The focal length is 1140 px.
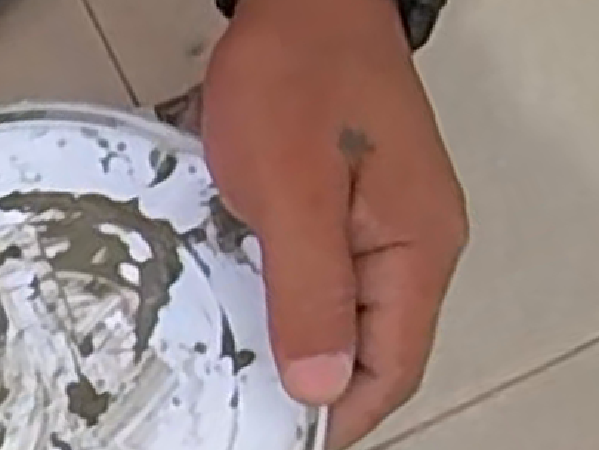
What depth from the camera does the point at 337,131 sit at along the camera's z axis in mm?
293

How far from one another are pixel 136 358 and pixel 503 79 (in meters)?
0.230

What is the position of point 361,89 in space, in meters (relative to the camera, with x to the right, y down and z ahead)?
(0.016, -0.035, 0.302)

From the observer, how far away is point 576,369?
0.471 meters

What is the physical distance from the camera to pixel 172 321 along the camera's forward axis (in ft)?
1.088

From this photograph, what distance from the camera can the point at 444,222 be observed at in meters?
0.307

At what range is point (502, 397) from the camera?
0.463m

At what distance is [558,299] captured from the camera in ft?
1.551

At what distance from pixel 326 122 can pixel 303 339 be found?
56 mm

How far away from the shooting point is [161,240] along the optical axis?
1.111 ft

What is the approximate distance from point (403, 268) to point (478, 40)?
8.40 inches

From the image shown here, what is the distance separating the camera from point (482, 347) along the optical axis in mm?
461

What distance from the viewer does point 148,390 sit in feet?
1.086

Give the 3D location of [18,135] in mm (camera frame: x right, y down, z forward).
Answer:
(-84, -27, 336)

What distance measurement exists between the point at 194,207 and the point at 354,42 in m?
0.067

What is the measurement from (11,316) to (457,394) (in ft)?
0.635

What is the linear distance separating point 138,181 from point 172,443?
3.08 inches

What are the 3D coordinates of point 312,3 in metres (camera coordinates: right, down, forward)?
(0.003, -0.058, 0.307)
